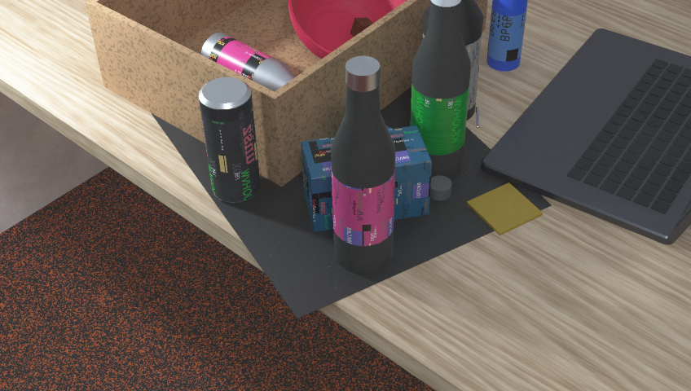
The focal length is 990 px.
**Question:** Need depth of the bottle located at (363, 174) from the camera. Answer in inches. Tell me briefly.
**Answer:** Maybe 35.3 in.

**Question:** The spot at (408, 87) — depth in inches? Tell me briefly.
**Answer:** About 47.7 in.

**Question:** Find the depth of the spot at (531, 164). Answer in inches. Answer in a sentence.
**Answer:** The spot at (531, 164) sits about 42.8 in away.

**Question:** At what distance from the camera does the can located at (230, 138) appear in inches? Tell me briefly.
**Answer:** Estimated at 39.4 in.

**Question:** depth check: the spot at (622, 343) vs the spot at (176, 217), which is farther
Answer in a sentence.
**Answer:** The spot at (176, 217) is more distant.

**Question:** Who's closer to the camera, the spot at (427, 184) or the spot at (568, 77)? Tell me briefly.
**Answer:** The spot at (427, 184).

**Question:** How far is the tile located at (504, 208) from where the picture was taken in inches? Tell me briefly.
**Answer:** Estimated at 41.2 in.

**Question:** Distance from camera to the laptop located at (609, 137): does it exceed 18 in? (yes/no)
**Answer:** yes

